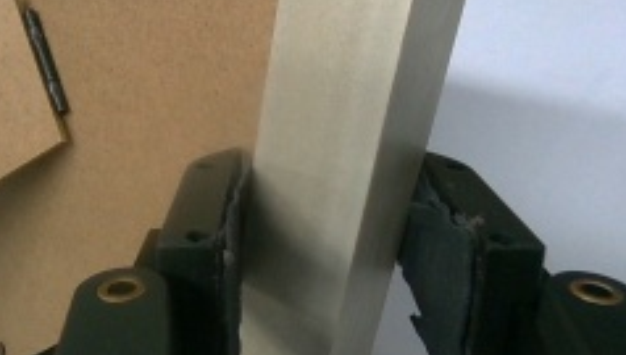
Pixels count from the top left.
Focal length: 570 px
Q: From the camera's point of view, is the spot at (22,198) or the spot at (227,135) farther away?
A: spot at (22,198)
Q: distance from camera to the spot at (311,103) in cm?
A: 8.5
Q: Compare the depth of the spot at (582,298) and the spot at (456,90); which is closer to the camera?
A: spot at (582,298)
